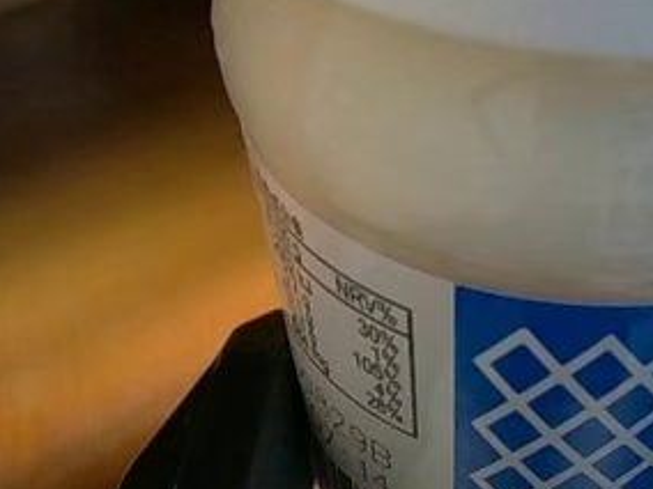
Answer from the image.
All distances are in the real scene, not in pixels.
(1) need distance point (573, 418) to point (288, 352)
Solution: 3.4 cm
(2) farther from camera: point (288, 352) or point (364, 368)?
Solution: point (288, 352)
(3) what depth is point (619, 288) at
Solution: 5.6 cm
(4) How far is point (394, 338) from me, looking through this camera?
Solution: 6.5 cm
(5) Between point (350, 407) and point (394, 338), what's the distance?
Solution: 1.2 cm
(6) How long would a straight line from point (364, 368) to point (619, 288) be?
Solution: 2.2 cm
